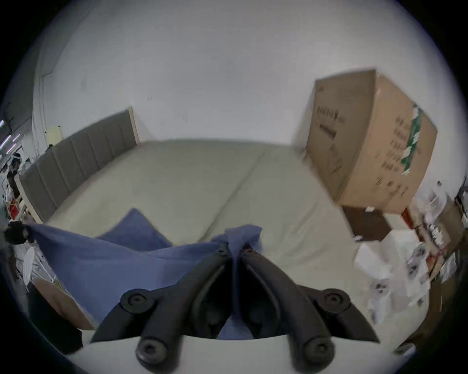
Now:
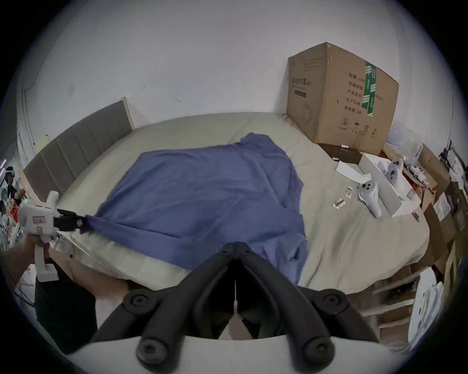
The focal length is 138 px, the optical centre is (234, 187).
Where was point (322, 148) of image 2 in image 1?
[345, 217]
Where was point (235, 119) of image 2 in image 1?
[245, 153]
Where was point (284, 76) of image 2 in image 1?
[308, 103]
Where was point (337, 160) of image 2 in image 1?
[359, 240]
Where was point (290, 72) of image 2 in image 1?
[317, 98]
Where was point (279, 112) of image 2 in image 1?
[297, 146]
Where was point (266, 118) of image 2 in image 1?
[282, 155]
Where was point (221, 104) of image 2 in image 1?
[232, 130]
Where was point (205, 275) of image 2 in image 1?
on the gripper
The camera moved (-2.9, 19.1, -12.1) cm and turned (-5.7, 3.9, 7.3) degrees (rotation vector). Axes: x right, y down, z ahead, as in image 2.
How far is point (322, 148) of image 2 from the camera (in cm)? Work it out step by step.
Same point in image 1: (345, 217)
Lens distortion: too large to triangulate
Depth by eye ≈ 53.8 cm
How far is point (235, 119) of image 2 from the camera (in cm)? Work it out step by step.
Same point in image 1: (245, 153)
Lens distortion: too large to triangulate
Depth by eye ≈ 87.0 cm
